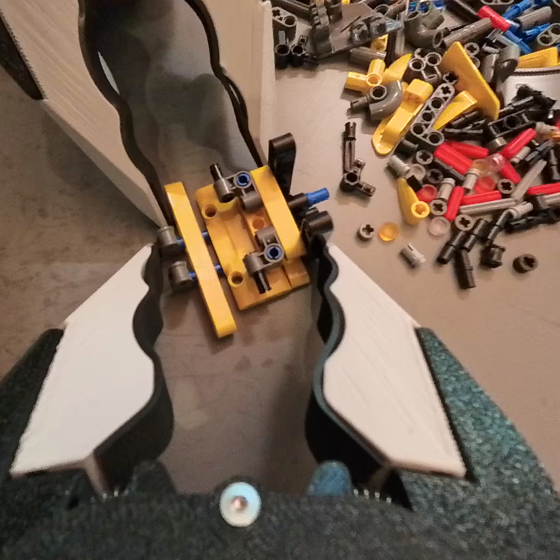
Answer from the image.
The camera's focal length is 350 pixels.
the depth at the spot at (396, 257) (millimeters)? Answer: 159 mm.
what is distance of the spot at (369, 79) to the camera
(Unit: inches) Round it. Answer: 7 in from the camera.
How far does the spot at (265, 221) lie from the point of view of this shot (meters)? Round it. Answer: 0.14 m from the camera.
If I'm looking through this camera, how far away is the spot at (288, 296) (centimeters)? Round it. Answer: The camera is 15 cm from the spot at (288, 296).
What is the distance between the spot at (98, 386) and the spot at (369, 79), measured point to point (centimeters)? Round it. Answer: It's about 17 cm.
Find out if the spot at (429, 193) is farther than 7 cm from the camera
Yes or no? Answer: yes
